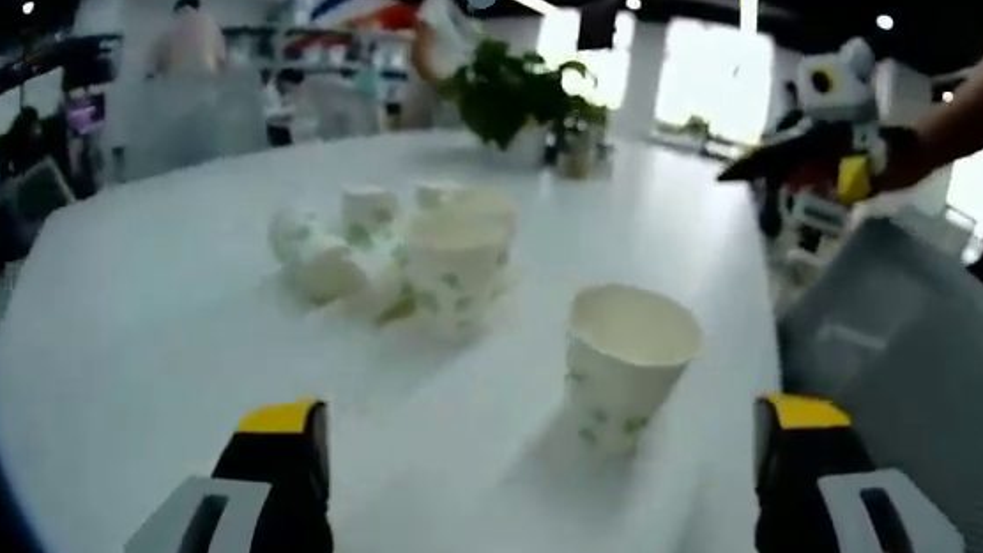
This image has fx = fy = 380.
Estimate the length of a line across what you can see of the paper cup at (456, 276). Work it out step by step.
Physical size ≈ 7.0 cm
Edge pixels: (402, 264), (495, 286)
Size in pixels = √((495 − 402)² + (286 − 264)²) = 96 px
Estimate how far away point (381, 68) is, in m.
4.501
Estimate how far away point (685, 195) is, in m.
0.889
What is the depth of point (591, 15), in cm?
202.9
